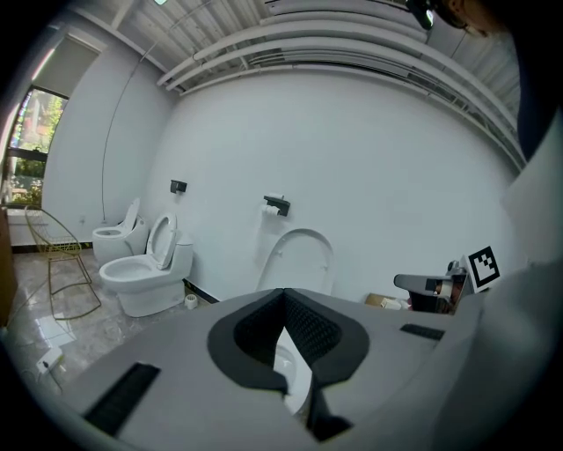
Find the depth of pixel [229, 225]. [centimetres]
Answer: 105.8 cm.
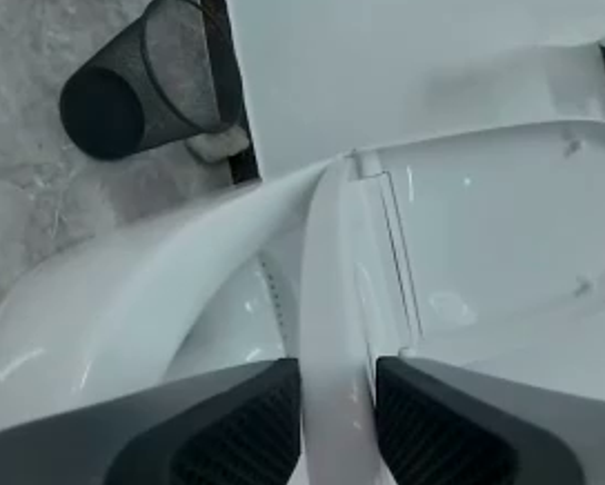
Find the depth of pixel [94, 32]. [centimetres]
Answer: 39.8 cm.
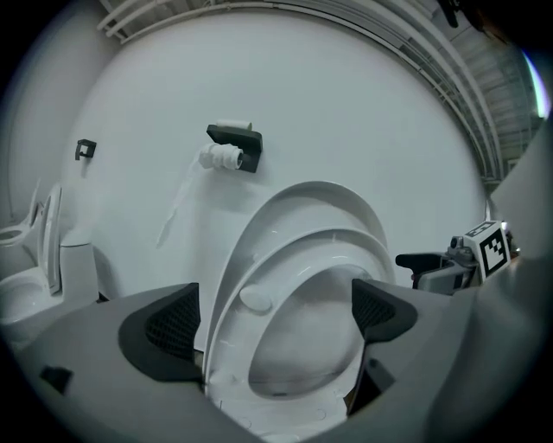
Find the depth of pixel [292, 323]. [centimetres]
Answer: 22.3 cm.
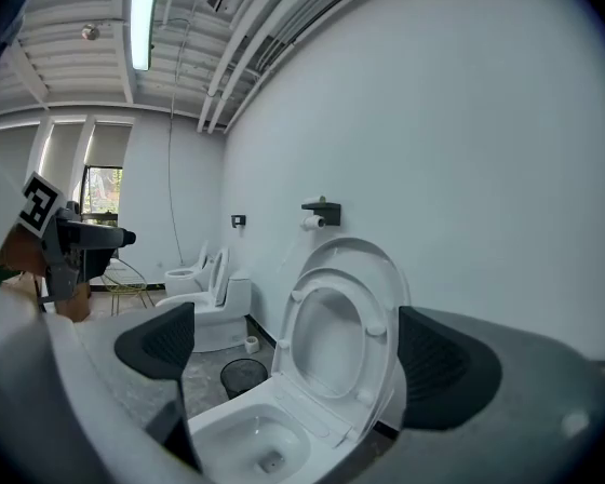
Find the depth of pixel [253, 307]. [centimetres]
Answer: 148.7 cm.
